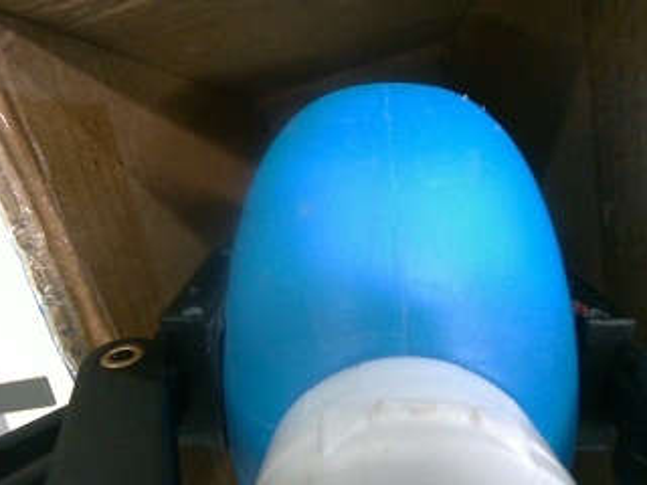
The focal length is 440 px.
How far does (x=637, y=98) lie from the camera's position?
7.0 cm

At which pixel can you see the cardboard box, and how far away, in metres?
[87, 203], 0.082 metres

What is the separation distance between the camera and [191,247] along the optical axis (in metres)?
0.101

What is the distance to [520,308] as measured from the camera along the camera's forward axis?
0.225 ft

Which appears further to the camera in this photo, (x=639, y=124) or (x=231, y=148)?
(x=231, y=148)

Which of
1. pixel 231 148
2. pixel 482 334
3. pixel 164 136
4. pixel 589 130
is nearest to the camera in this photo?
pixel 482 334

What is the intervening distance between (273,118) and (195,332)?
5.92 inches

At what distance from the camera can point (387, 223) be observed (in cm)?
6.9

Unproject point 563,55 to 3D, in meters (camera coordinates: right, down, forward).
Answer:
(0.052, -0.040, 0.093)

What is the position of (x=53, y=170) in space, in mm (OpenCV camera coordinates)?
(-46, -12, 74)

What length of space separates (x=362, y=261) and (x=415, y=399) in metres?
0.022

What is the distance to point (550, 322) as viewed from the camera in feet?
0.230

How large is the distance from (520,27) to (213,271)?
0.101 metres

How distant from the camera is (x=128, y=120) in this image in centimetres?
9.9

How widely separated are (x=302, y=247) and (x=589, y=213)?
53 mm

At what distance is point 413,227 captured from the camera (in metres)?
0.069

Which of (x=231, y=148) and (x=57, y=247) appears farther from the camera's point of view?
(x=231, y=148)

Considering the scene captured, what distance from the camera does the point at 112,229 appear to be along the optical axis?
0.287 ft
